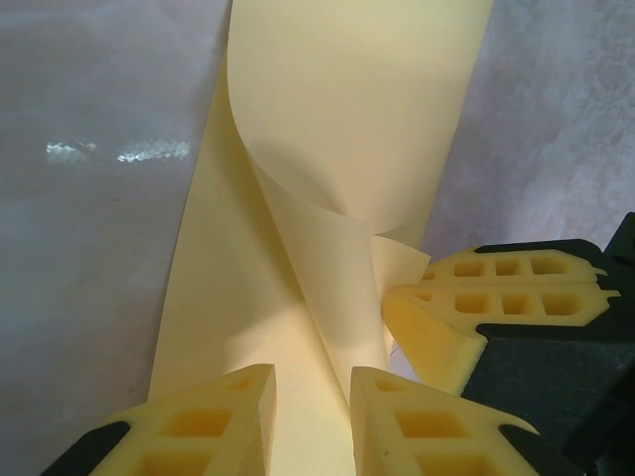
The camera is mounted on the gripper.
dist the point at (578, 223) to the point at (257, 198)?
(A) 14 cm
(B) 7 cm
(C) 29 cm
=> (C) 29 cm
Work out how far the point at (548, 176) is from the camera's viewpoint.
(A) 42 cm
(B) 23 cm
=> (B) 23 cm
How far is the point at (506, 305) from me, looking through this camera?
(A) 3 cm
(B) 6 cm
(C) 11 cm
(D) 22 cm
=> (C) 11 cm
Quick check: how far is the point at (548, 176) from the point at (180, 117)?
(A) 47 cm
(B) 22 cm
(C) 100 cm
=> (B) 22 cm
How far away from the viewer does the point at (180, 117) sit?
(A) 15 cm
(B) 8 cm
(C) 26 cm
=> (B) 8 cm
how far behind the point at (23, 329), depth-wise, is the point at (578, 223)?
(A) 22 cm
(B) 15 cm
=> (A) 22 cm
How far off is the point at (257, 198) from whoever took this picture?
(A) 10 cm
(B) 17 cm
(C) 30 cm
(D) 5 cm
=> (A) 10 cm
